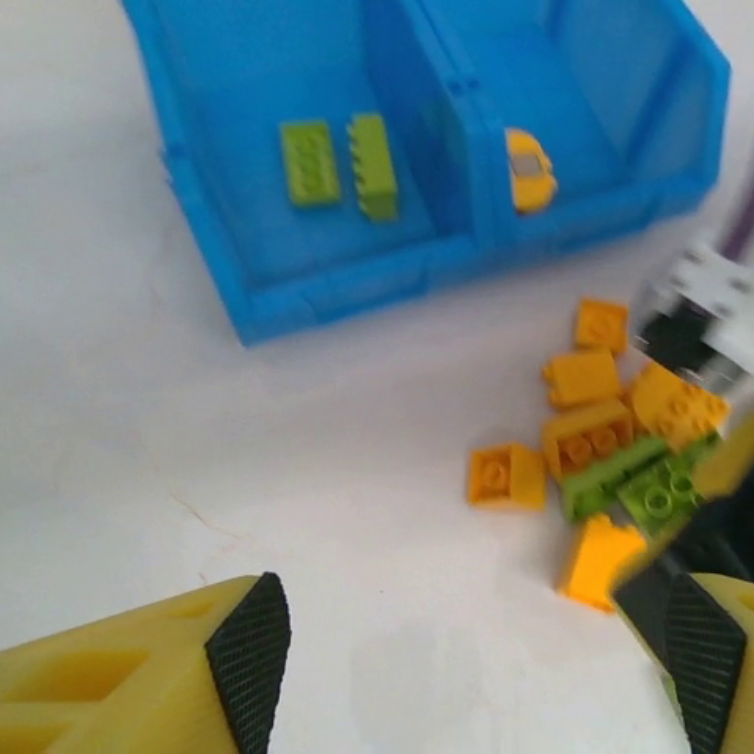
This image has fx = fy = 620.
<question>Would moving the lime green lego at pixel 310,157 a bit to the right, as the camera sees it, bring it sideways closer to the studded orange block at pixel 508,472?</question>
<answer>yes</answer>
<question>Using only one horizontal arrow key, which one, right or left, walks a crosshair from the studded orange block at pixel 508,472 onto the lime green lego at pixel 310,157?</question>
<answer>left</answer>
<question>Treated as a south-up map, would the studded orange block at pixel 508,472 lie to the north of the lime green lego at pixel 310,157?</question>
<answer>yes</answer>
